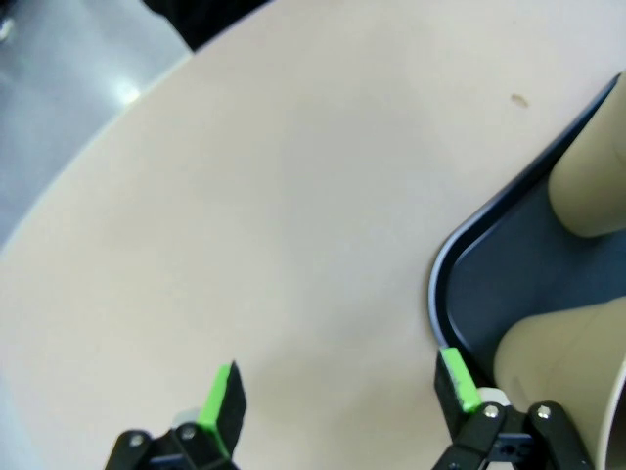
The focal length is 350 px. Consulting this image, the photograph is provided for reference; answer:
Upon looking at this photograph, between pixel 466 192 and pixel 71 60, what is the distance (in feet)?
7.74

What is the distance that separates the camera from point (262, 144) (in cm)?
27.2

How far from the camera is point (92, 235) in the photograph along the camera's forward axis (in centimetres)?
29.1

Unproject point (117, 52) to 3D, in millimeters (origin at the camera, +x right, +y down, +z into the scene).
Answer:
(-1062, -1019, 1535)

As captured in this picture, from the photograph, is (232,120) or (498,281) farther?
(232,120)

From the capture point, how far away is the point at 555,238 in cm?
21.5

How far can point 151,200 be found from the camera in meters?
0.28

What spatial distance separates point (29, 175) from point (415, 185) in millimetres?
2103

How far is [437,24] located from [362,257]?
219 mm

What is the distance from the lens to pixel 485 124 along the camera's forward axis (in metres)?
0.24

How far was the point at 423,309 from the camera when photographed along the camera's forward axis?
0.23m

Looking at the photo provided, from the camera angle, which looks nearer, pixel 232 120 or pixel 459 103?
pixel 459 103

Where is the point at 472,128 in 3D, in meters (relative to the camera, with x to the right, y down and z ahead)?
(0.121, -0.084, 0.242)

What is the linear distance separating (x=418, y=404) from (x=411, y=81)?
241 millimetres

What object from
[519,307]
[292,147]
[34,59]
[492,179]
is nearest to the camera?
[519,307]

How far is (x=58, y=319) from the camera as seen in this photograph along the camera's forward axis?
11.21 inches

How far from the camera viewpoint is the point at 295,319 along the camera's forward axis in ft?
0.80

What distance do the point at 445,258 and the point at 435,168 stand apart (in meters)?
0.07

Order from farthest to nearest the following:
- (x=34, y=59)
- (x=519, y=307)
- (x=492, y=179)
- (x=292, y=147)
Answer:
(x=34, y=59), (x=292, y=147), (x=492, y=179), (x=519, y=307)

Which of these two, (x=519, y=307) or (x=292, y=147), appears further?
(x=292, y=147)

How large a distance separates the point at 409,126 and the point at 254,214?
5.26 inches

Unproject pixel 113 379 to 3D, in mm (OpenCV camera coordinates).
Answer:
(-175, 122, 262)

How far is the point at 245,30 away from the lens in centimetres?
30.0
